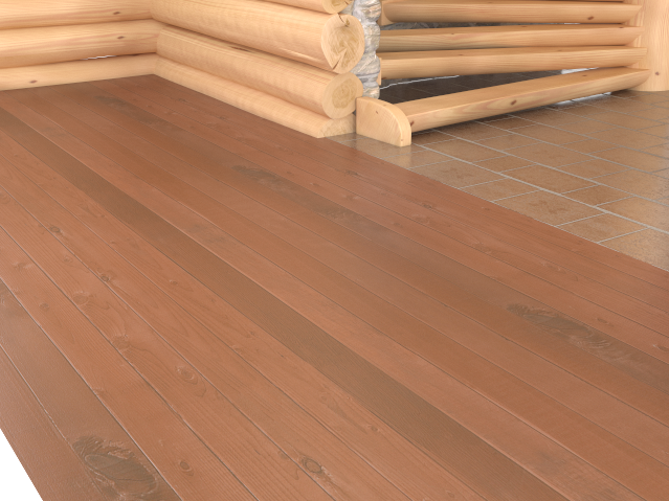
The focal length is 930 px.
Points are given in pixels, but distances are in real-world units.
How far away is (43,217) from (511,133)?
3.50m

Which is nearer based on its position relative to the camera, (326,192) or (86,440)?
(86,440)

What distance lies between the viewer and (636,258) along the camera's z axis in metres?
4.60

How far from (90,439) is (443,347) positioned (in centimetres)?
142

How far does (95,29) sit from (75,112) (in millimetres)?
1501

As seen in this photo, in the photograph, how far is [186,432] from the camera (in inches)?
124

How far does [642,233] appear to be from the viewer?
4.94 metres

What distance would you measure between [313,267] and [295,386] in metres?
1.17

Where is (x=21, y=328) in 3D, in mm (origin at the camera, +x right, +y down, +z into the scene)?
(-1312, 330, 3910)

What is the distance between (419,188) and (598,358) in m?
2.27

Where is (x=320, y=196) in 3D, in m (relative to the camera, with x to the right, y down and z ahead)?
(-0.08, -0.33, 5.57)

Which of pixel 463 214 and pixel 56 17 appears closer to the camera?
pixel 463 214

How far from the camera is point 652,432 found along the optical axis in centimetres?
313

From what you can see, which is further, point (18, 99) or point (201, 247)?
point (18, 99)

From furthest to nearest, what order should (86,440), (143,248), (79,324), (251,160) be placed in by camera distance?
(251,160) > (143,248) > (79,324) > (86,440)

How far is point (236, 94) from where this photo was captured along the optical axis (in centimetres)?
783

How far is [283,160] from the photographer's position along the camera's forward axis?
6297mm

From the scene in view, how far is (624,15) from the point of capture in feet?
27.0

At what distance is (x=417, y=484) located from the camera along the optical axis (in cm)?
286

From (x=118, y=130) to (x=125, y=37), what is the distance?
2192 mm

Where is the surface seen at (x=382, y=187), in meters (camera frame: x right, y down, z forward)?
(0.30, -0.39, 5.72)

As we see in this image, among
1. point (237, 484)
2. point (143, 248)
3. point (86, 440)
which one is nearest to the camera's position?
point (237, 484)

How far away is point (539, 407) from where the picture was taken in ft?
10.8
